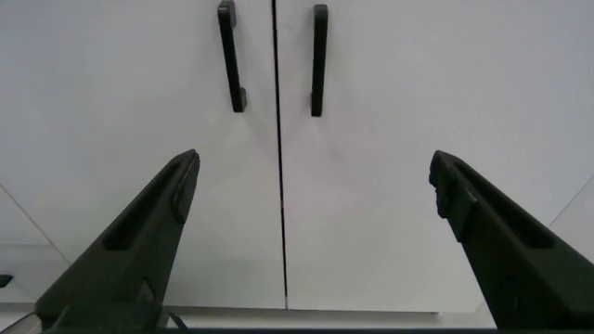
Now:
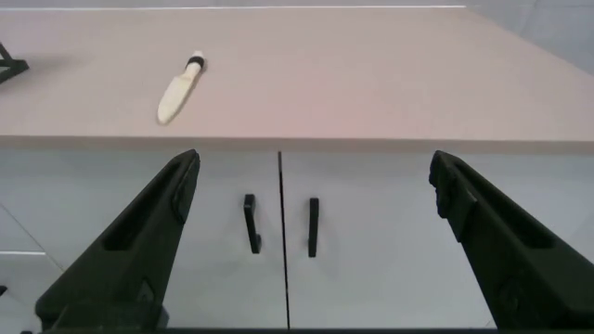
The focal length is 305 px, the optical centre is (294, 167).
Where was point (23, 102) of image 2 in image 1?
out of view
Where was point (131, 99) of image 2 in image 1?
out of view
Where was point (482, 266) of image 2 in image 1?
on the gripper
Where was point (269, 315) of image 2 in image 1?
[262, 247]
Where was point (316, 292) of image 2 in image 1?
[325, 196]
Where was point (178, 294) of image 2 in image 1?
hidden
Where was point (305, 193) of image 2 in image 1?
out of view
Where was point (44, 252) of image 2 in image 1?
out of view
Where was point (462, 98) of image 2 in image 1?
out of view
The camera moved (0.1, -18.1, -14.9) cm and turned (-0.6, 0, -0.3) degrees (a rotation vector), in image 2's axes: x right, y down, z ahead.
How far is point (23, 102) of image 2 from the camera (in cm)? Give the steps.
Match in image 1: out of view, so can't triangulate
Depth by eye ~ 38.5 cm
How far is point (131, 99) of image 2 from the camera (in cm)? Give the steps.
Match in image 1: out of view, so can't triangulate
Depth by eye ~ 38.4 cm
